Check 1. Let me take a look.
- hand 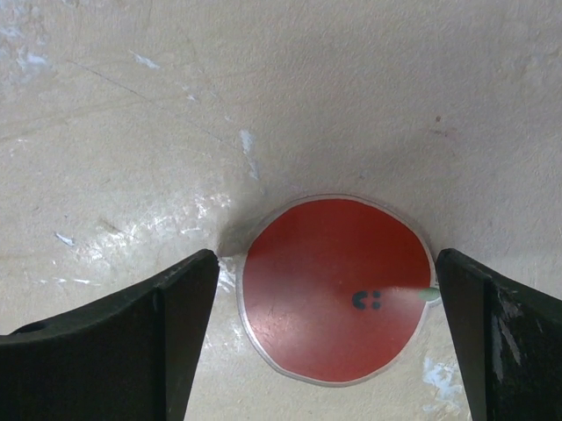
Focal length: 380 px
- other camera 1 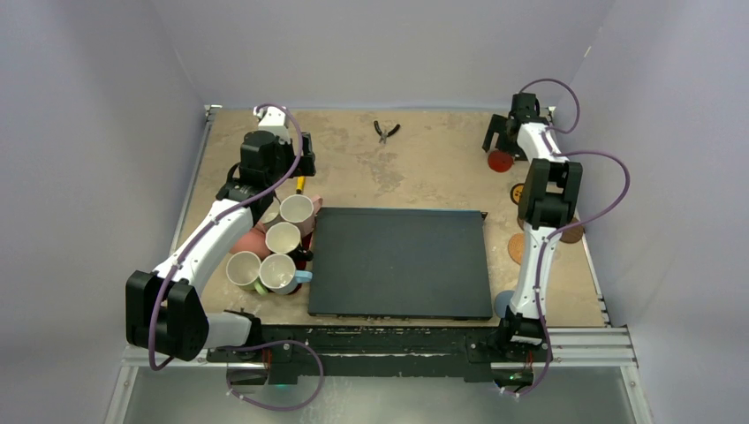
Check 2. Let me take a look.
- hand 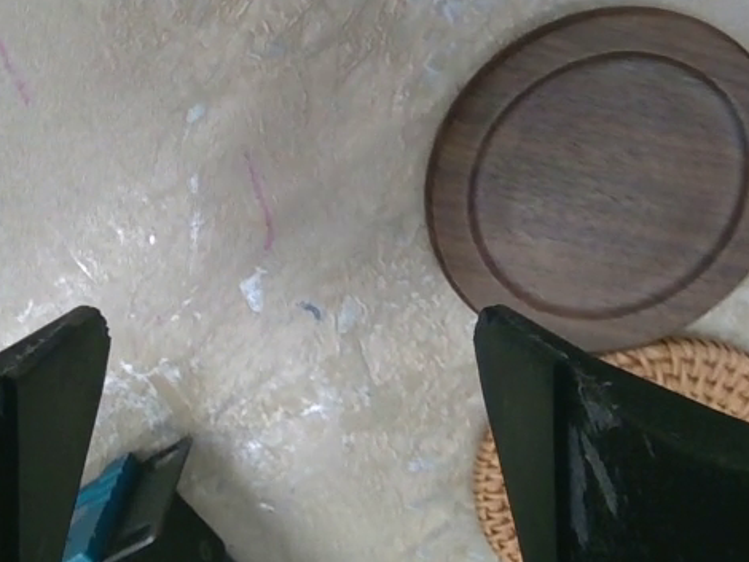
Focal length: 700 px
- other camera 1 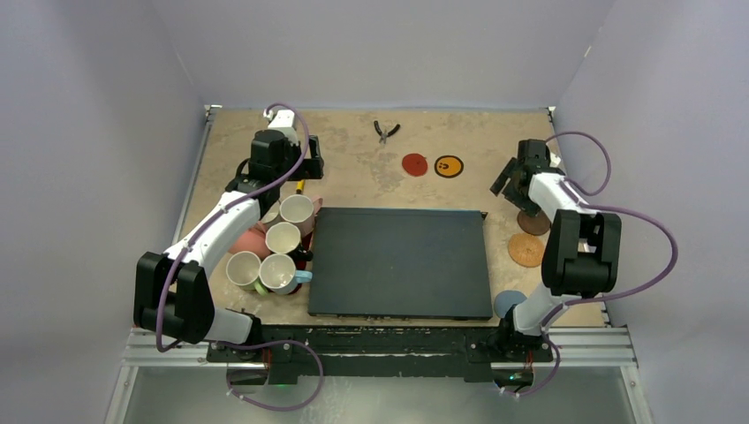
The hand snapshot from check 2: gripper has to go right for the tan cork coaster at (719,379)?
yes
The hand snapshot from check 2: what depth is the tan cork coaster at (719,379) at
19.3 centimeters
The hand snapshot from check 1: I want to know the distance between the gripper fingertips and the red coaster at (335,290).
1.6 centimeters
